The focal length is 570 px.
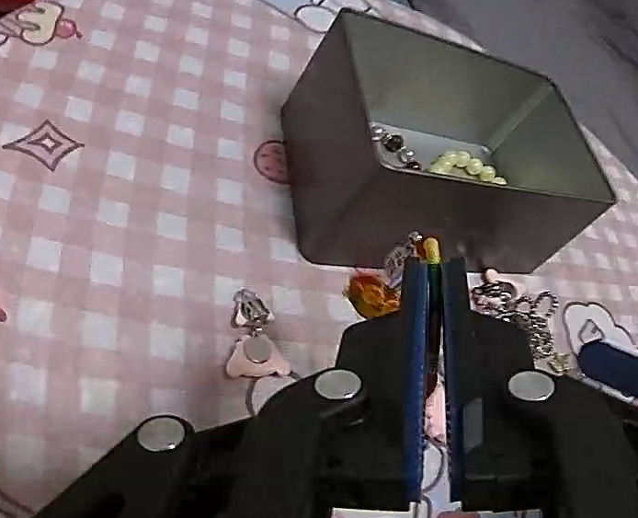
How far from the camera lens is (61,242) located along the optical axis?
0.642 feet

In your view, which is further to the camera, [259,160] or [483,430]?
[259,160]

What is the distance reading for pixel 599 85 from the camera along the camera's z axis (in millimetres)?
999

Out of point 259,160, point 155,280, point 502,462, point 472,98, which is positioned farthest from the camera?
point 472,98

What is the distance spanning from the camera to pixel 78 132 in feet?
0.723

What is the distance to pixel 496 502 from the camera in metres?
0.072

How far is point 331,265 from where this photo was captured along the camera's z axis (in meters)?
0.247

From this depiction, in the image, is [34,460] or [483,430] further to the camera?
[34,460]

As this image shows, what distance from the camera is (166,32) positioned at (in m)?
0.273

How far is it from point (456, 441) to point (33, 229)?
0.568 feet

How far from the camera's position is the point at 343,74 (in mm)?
221

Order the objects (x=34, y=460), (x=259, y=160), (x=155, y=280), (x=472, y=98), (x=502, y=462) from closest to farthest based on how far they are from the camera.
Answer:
(x=502, y=462), (x=34, y=460), (x=155, y=280), (x=259, y=160), (x=472, y=98)

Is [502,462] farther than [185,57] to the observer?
No

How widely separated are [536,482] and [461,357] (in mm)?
26

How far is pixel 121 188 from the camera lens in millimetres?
219

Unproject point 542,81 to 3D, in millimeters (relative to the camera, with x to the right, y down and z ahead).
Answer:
(126, -99, 293)

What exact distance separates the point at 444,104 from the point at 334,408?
25.6cm

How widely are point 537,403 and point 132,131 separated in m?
0.208

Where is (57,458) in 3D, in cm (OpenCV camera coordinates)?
(-8.4, 6.6, 15.9)

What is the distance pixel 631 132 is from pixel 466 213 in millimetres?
915

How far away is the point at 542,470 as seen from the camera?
0.222ft

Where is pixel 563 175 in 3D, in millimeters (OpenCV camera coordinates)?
(132, -43, 285)

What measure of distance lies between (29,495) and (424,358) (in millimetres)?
135
